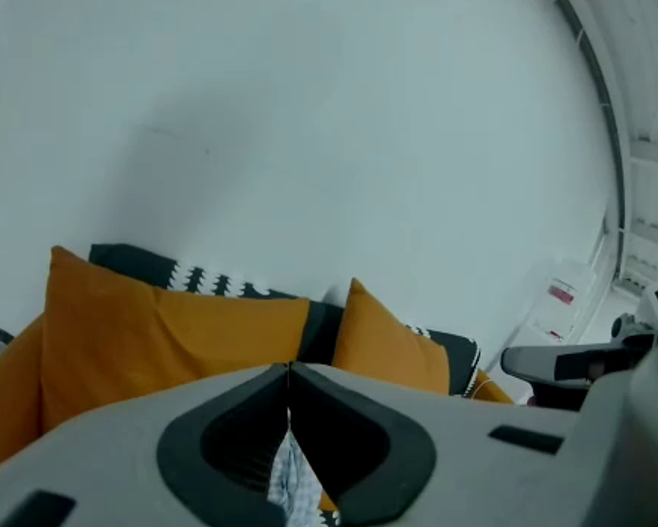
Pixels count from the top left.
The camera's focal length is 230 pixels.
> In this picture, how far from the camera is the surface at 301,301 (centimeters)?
52.9 centimeters
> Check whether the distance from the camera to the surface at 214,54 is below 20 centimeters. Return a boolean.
false
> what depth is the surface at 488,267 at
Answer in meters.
0.908 meters
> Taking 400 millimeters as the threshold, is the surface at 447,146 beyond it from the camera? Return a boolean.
true
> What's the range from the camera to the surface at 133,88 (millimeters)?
283 millimeters
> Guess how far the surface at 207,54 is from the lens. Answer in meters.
0.320 meters
